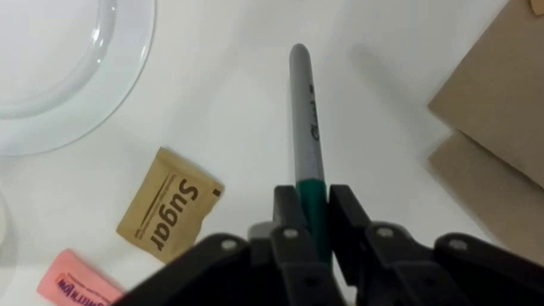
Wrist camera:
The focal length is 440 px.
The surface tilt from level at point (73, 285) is 1 deg.
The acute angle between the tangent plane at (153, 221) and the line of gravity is 85 deg.
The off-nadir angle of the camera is 1 deg.
